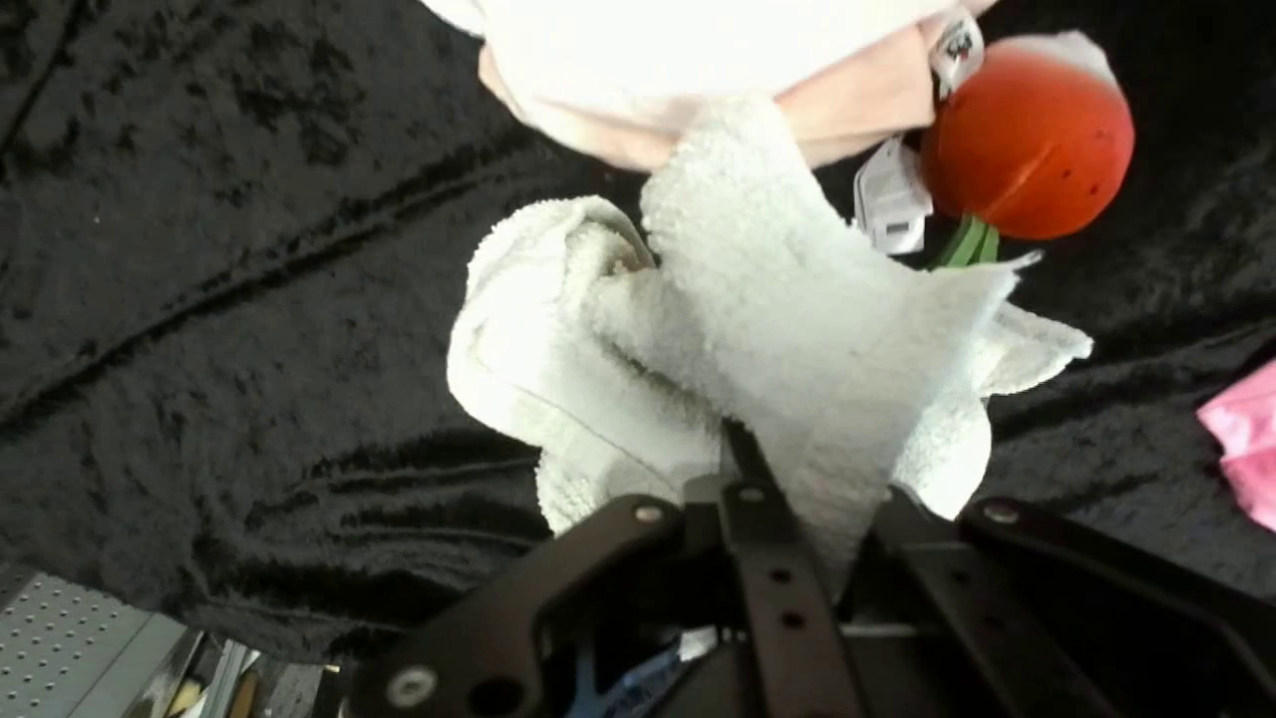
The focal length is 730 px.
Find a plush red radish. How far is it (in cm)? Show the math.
Pixel: (1030, 136)
Edges: (962, 82), (1109, 203)
Size in pixels = √((1109 - 962)² + (203 - 82)²) = 190 px
True size ≈ 7.3 cm
Depth = focal length × true size / size in pixels = 730 × 7.3 / 190 = 28.0 cm
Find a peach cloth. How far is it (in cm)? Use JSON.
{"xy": [600, 68], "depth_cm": 25.0}
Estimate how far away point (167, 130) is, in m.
0.32
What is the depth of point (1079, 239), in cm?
35.4
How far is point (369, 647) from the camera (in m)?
0.41
